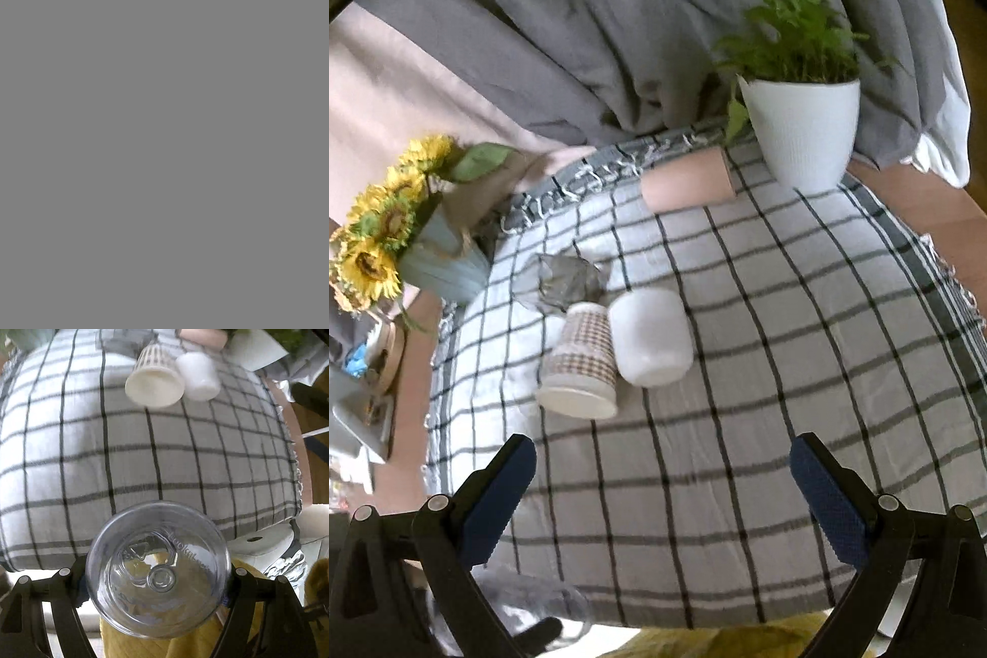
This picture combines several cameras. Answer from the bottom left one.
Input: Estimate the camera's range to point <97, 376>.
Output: about 17.4cm
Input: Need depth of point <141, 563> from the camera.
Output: about 7.2cm
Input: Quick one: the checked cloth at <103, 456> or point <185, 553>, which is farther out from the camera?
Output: the checked cloth at <103, 456>
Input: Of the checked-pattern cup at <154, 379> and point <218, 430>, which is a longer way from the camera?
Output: point <218, 430>
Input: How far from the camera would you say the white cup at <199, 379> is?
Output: about 16.8cm
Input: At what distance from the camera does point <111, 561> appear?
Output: about 7.3cm
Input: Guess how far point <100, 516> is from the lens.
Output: about 17.1cm
